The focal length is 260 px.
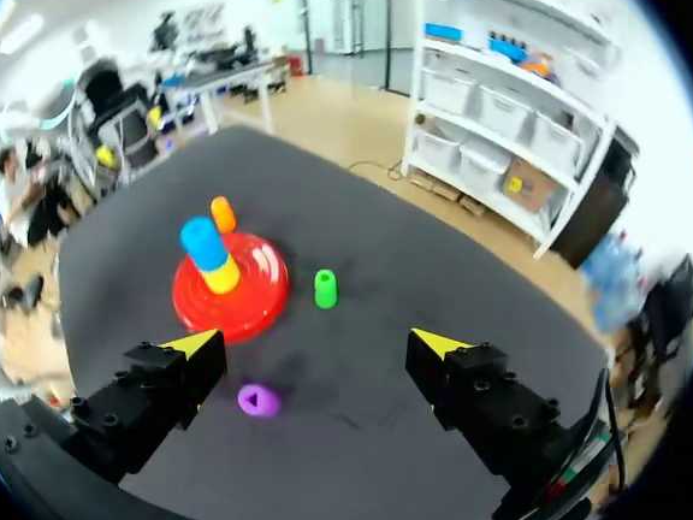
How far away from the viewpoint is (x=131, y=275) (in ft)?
1.091

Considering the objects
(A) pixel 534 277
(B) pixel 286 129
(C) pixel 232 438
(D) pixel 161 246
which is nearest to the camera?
(C) pixel 232 438

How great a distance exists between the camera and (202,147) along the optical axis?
1.897ft

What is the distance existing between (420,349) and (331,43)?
4.786m

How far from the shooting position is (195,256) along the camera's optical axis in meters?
0.248

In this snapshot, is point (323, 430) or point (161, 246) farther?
point (161, 246)

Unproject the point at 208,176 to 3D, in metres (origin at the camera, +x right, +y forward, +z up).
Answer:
(-0.311, 0.496, 0.189)

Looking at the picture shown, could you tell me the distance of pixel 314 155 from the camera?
1.761 ft

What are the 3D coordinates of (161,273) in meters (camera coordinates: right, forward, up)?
(-0.303, 0.340, -0.028)

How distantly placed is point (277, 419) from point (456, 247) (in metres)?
0.362

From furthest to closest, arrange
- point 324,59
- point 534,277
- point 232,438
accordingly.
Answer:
point 324,59 > point 534,277 > point 232,438

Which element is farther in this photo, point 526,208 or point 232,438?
point 526,208

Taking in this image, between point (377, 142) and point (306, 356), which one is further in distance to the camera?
point (377, 142)

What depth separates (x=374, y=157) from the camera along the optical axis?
1.854 meters

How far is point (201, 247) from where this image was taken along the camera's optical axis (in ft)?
0.785

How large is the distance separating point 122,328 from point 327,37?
4.771 metres

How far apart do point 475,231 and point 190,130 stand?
301.9 centimetres

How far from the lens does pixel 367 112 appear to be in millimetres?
2417

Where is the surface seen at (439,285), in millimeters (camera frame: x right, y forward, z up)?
(136, 354, -39)

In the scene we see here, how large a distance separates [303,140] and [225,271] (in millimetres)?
2042

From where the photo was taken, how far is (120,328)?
27.4cm

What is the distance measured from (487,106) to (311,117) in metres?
1.870

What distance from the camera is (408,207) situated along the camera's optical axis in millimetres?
447
